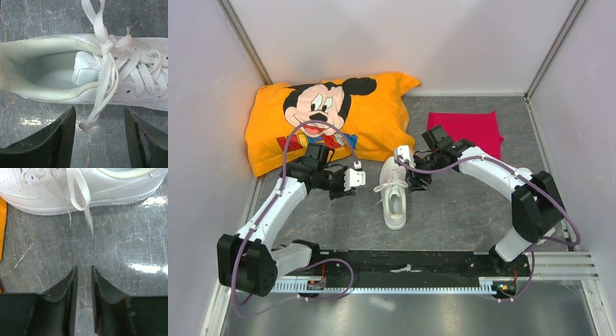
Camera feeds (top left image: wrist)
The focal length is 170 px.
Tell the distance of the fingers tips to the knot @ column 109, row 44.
5.9 cm

